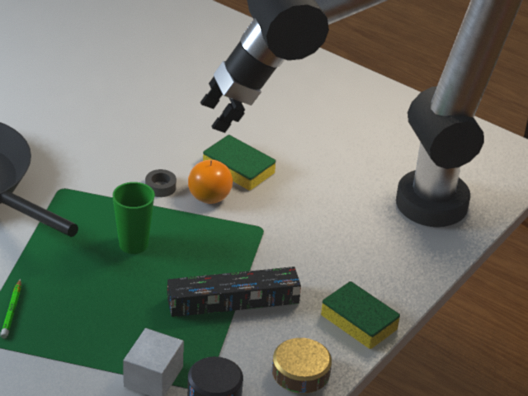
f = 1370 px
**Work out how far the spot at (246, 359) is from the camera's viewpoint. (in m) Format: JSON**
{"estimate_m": 2.00}

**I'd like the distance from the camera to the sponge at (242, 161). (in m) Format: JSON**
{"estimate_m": 2.32}

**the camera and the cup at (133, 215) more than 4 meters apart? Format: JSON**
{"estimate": false}

